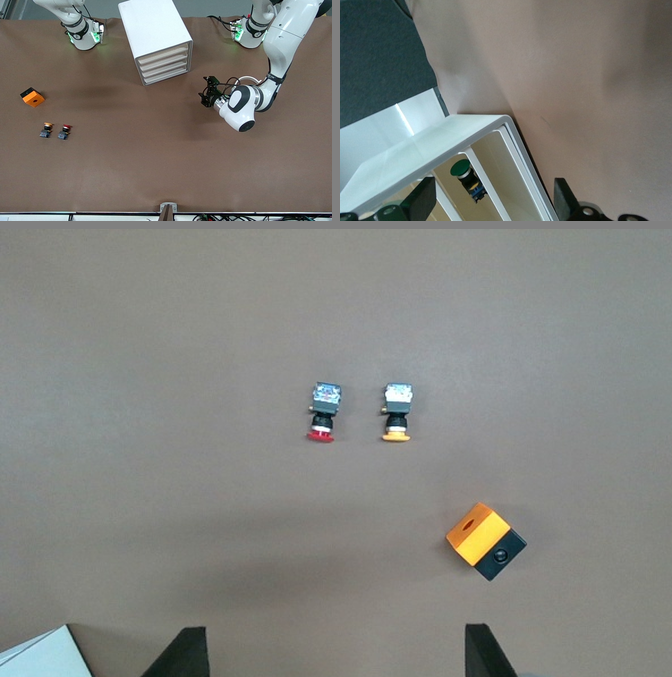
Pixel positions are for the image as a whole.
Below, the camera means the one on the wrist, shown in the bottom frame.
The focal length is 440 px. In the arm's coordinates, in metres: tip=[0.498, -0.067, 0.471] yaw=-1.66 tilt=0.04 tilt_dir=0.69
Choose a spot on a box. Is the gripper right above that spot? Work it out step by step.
Box: pixel (486, 541)
Where the gripper would land: (363, 486)
Gap right in the picture: about 0.161 m
Gap up in the picture: about -0.066 m
Picture right, in the arm's axes = (cos(yaw), sin(yaw)) = (cos(-1.66), sin(-1.66)) = (-0.089, -0.996)
Picture up, in the arm's axes = (-sin(yaw), cos(yaw)) = (0.996, -0.089)
Move = gap right * picture right + gap up * picture up = 0.161 * (-0.089, -0.996) + (-0.066) * (0.996, -0.089) = (-0.080, -0.154) m
Goal = tip + move = (0.498, -0.067) + (-0.080, -0.154) = (0.418, -0.221) m
Length of the move = sqrt((-0.080)^2 + (-0.154)^2) = 0.174 m
Lined up (within 0.02 m)? 0.174 >= 0.02, so no
